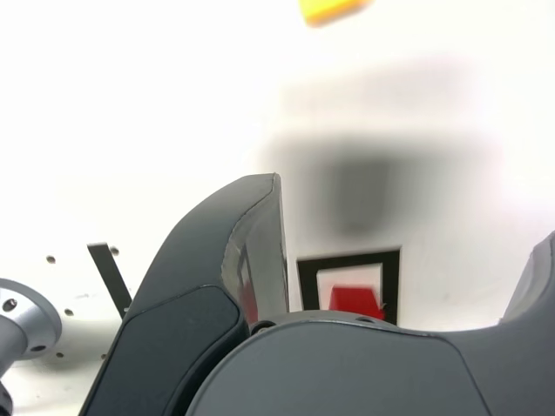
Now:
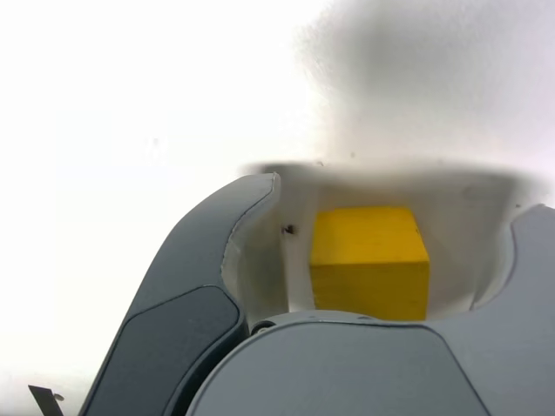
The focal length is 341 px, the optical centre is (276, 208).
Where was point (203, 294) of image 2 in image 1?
on the gripper
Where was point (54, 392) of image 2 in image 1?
[110, 246]
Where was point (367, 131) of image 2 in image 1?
out of view
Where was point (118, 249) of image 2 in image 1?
[147, 48]
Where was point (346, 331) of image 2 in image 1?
on the gripper
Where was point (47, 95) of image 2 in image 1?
out of view
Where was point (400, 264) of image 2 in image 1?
out of view
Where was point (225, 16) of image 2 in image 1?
out of view
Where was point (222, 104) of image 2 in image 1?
out of view
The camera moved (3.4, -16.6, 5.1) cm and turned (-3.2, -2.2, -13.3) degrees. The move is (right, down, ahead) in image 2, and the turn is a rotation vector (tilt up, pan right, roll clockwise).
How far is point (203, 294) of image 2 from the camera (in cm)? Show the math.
In image 1: it moves with the camera, so can't triangulate
Estimated depth ≈ 7.3 cm
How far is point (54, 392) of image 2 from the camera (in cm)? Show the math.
In image 1: (110, 246)
Lens distortion: small
Without the rotation = (110, 246) rotated by (3.2, 2.2, 13.3) degrees = (124, 190)
Parallax in y = 190 − 392 = -202 px
Pixels from centre = 190 − 208 = -18 px
Depth = (focal length × move down − pixels from centre × move ahead) ÷ parallax = (341 × (-16.6) − (-18) × 5.1) ÷ (-202) = (-5660.6 − (-91.8)) ÷ (-202) = -5568.8 ÷ (-202) = 27.6 cm
